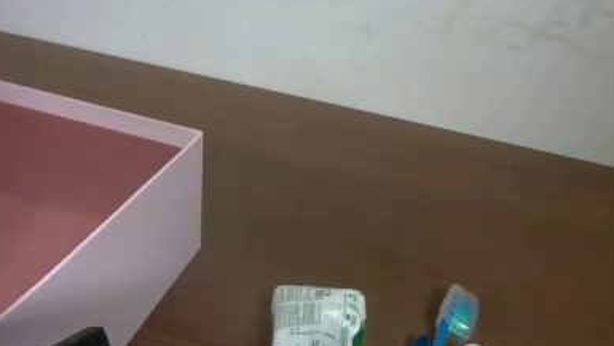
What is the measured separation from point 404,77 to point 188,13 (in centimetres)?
26.5

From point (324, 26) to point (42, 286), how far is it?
1.505 feet

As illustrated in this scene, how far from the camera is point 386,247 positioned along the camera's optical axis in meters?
0.404

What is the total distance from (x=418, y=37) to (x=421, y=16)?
0.023 metres

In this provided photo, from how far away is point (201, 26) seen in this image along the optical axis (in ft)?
2.065

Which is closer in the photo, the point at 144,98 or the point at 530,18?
the point at 530,18

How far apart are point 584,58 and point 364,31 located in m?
0.247

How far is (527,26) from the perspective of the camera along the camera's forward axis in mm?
539

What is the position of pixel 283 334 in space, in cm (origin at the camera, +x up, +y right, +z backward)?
(-8.5, -1.2, -27.8)

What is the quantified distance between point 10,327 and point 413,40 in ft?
1.609

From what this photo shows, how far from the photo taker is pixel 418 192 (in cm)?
48.3

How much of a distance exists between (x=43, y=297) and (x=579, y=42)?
0.547m

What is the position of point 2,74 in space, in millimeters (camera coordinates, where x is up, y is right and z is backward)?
(107, -324, -589)

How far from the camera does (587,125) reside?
573mm

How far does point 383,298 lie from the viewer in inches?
13.98

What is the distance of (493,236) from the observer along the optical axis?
434 millimetres

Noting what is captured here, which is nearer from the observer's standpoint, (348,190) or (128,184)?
(128,184)

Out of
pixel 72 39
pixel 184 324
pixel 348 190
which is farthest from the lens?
pixel 72 39

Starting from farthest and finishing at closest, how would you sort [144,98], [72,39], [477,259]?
[72,39]
[144,98]
[477,259]

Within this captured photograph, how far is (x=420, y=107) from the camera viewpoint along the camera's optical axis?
2.011 feet

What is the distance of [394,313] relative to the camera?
34.4cm

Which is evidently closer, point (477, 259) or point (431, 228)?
point (477, 259)

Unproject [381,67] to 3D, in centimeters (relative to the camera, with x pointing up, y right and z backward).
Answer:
(12.4, 9.0, -60.1)
